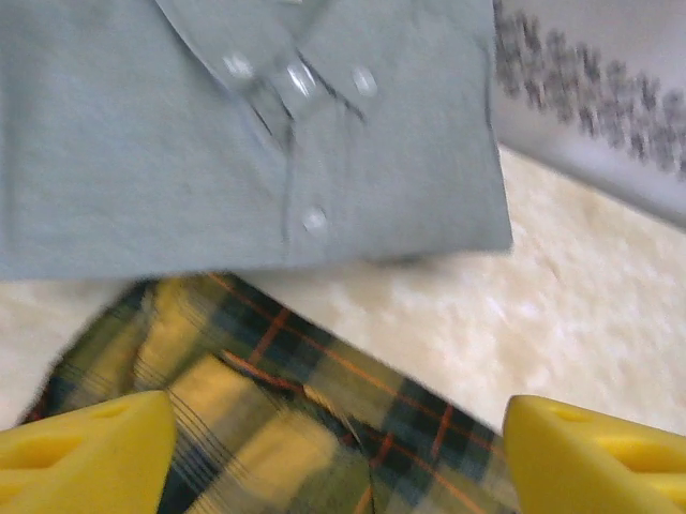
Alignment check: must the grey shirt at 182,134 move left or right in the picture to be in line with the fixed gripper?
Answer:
Right
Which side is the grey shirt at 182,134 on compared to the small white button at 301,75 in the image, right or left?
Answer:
Left
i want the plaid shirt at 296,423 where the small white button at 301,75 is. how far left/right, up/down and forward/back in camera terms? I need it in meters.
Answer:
0.009 m right, 0.193 m up, 0.063 m back
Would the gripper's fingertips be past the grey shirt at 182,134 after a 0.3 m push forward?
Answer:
Yes
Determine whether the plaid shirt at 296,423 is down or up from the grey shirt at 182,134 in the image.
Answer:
Down
